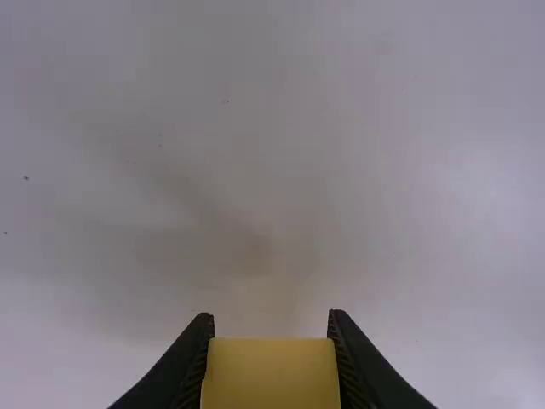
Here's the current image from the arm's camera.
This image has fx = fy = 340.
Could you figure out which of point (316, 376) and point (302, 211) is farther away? Point (302, 211).
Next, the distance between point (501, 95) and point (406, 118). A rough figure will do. 3 centimeters.
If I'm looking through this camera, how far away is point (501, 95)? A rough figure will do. 9 centimeters.
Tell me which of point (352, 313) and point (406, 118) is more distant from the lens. Point (352, 313).
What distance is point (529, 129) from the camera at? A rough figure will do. 10 centimeters.
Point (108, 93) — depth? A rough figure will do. 8 centimeters.
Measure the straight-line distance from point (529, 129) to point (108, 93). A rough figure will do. 12 centimeters.
